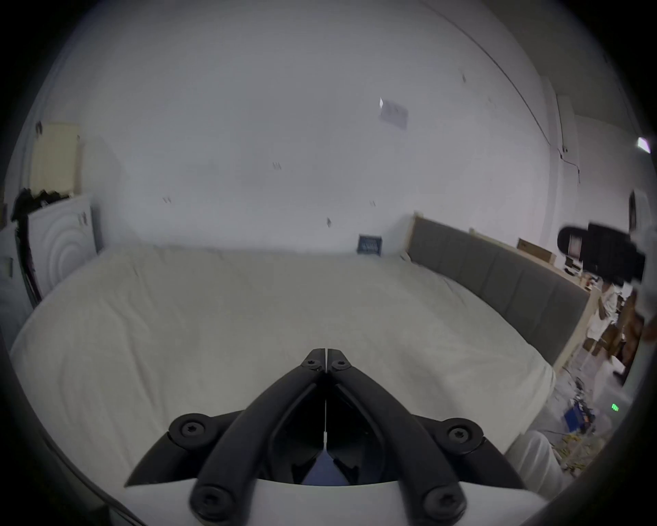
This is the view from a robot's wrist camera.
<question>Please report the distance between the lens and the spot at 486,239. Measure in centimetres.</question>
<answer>Approx. 72.1 centimetres.</answer>
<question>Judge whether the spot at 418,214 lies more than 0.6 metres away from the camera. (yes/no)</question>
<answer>Yes.</answer>
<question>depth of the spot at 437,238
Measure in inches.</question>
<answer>Approx. 40.5 inches.</answer>
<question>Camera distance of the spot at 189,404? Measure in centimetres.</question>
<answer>Approx. 23.0 centimetres.</answer>
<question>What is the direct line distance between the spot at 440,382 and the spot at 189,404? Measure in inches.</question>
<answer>Approx. 21.4 inches.</answer>
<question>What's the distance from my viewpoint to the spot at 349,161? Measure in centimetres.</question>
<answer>Approx. 105.2 centimetres.</answer>
